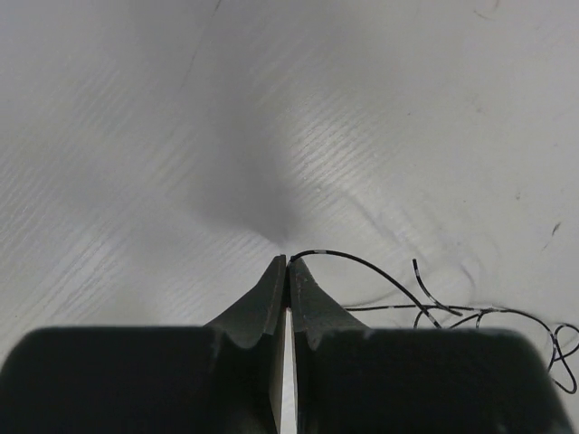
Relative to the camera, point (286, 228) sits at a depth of 6.2 inches.
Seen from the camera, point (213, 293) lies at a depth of 6.8 inches.
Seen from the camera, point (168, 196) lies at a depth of 5.7 inches.
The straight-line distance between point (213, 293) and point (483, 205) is 5.3 inches.
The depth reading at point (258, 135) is 5.3 inches.
